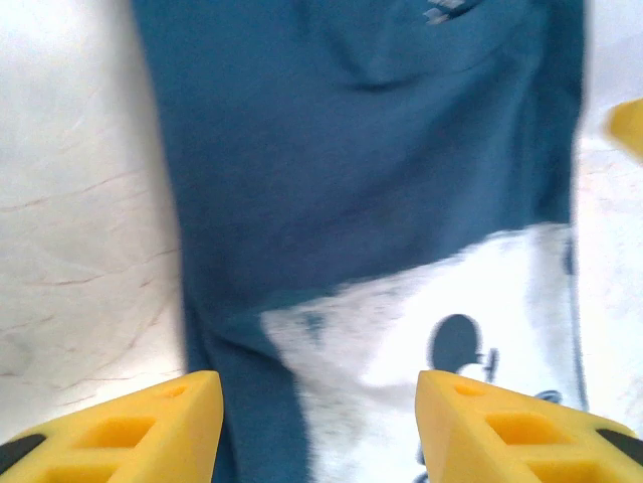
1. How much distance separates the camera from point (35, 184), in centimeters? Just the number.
10.3
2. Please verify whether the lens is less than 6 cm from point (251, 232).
No
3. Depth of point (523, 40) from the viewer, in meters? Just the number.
0.198
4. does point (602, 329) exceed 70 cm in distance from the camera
No
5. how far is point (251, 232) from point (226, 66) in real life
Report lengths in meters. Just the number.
0.053
